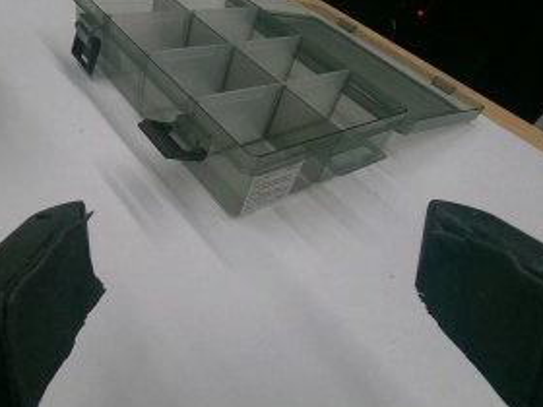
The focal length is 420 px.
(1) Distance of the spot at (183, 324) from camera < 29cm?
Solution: yes
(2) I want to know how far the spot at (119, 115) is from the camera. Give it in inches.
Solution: about 9.7in
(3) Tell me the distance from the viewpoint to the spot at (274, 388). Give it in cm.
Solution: about 16.1cm
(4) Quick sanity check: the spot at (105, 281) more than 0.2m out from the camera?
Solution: no
